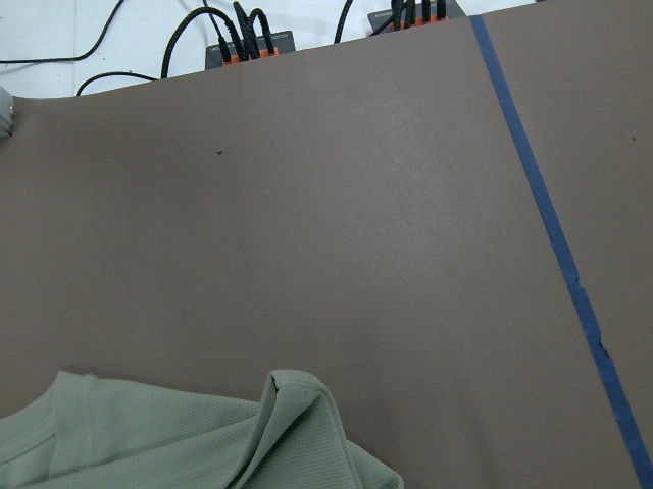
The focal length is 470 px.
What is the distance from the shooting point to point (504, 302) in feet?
0.98

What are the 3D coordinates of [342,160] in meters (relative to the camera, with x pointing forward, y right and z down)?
(0.343, 0.011, -0.060)

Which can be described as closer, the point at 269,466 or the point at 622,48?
the point at 269,466

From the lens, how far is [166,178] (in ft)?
1.14

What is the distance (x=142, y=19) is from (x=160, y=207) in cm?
32.6

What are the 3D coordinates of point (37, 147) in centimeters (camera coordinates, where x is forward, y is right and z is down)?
(36.6, -22.6, -7.5)

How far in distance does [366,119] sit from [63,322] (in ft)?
0.84

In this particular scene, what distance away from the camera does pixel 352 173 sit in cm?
33.8

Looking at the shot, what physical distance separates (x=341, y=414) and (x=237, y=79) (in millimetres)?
263

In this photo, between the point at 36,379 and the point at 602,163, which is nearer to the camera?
the point at 36,379

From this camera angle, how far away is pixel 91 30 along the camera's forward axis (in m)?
0.55

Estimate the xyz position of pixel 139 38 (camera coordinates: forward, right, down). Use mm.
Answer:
(538, -215, -234)

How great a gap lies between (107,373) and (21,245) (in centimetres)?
12.0

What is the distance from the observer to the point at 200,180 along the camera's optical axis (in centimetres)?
34.6

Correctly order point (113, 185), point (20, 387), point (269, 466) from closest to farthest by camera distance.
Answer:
point (269, 466)
point (20, 387)
point (113, 185)

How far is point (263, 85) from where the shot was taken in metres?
0.37

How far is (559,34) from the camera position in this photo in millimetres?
367

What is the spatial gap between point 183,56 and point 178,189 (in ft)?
0.82

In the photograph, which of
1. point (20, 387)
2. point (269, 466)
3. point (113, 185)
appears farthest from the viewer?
point (113, 185)

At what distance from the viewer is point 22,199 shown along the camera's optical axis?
1.152 ft

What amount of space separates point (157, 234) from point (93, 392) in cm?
11.0

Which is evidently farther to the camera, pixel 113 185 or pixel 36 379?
pixel 113 185

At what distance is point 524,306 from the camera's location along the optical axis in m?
0.30
